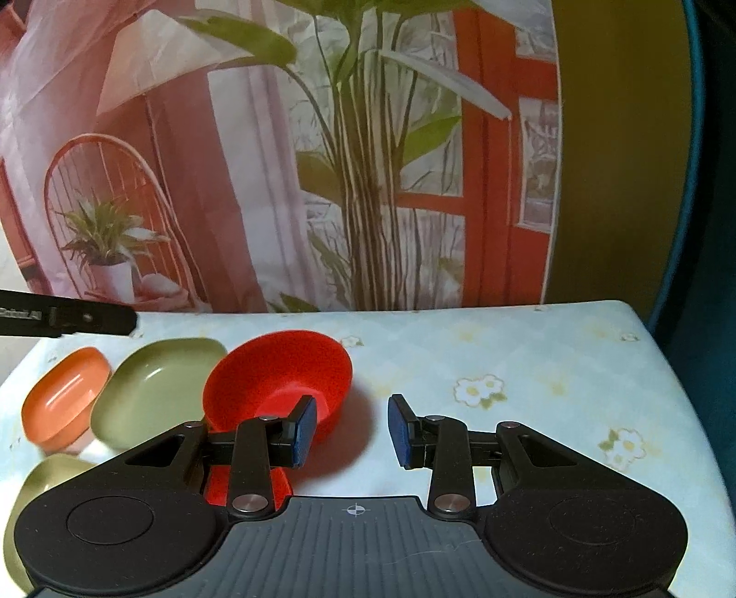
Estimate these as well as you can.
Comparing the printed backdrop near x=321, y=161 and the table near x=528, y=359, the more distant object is the printed backdrop.
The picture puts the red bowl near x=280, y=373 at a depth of 298 mm.
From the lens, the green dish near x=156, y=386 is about 323 mm away.
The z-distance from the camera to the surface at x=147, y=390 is 319 mm.
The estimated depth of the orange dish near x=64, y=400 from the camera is 319 mm.
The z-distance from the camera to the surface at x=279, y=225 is 424 mm.
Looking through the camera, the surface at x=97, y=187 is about 432 mm away.
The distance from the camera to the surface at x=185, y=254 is 488 mm.
